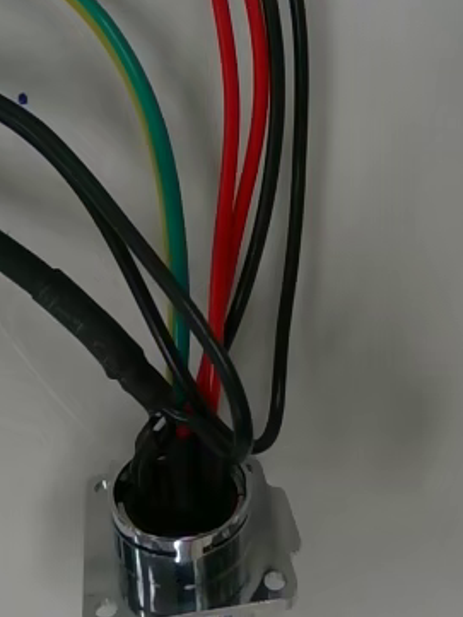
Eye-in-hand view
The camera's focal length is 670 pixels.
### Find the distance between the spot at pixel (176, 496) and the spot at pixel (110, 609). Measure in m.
My estimate is 0.019 m.

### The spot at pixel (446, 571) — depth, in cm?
About 12.8 cm.

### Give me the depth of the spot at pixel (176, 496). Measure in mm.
The spot at pixel (176, 496) sits about 97 mm away.

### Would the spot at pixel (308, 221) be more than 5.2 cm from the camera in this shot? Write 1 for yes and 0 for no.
1

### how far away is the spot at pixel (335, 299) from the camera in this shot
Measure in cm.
About 11.7 cm.

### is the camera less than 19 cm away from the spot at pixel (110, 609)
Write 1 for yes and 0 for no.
1

